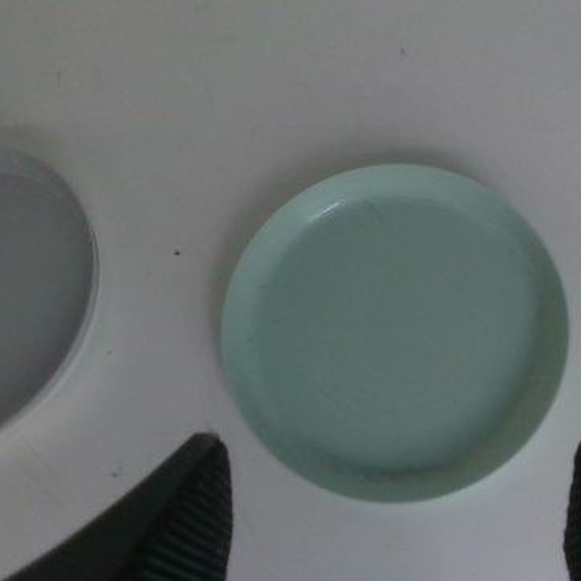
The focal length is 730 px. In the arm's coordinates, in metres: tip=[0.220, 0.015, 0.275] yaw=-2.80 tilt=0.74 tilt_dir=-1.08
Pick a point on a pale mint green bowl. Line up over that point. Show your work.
Pale mint green bowl: pixel (394, 330)
Where the gripper would land: (443, 555)
Offset right in the image ≈ -0.022 m
Offset up in the image ≈ 0.115 m
Image right, in the arm's axes = (cos(yaw), sin(yaw)) = (cos(-2.80), sin(-2.80)) = (-0.942, -0.335)
Image up, in the arm's axes = (-sin(yaw), cos(yaw)) = (0.335, -0.942)
Move = offset right × image right + offset up × image up = -0.022 × (-0.942, -0.335) + 0.115 × (0.335, -0.942) = (0.059, -0.101) m
Target = tip + move = (0.220, 0.015) + (0.059, -0.101) = (0.279, -0.086) m
Length of the move = √(0.059² + (-0.101)²) = 0.117 m
Already lined up (within 0.02 m)? 0.117 ≥ 0.02, so no
